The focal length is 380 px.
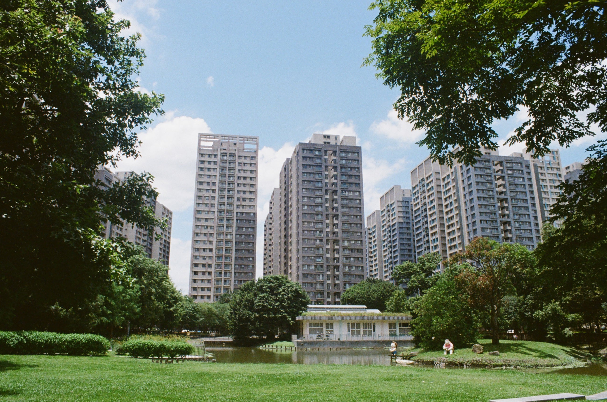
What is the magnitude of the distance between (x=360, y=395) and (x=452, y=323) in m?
20.2

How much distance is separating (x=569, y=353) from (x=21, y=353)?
34.0 metres

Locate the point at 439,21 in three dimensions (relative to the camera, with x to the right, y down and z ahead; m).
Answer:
(2.25, -2.97, 6.32)

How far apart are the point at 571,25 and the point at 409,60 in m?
3.00

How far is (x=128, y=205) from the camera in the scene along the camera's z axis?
15.0 metres

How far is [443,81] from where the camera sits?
331 inches

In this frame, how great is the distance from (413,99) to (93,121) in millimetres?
10441

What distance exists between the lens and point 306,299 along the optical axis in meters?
56.3

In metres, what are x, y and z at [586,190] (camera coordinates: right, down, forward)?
(4.73, -0.17, 6.31)

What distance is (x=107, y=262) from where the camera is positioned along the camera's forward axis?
9.01 meters

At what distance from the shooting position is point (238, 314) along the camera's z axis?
5285cm

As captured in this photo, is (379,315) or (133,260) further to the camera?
(379,315)

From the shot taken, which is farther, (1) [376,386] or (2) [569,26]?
(1) [376,386]

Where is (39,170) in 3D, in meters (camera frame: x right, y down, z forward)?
(-6.34, -0.72, 9.34)

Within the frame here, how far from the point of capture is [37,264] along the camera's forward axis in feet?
28.4

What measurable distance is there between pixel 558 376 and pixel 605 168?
11.4 meters

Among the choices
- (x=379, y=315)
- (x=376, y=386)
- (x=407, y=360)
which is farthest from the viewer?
(x=379, y=315)

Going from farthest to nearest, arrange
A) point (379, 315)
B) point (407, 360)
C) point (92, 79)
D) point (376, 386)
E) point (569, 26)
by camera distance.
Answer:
1. point (379, 315)
2. point (407, 360)
3. point (92, 79)
4. point (376, 386)
5. point (569, 26)

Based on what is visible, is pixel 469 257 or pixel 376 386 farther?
pixel 469 257

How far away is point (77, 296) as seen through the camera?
9.44 metres

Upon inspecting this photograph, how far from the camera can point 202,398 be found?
27.6ft

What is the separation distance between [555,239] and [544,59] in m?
3.34

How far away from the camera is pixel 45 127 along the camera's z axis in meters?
10.4
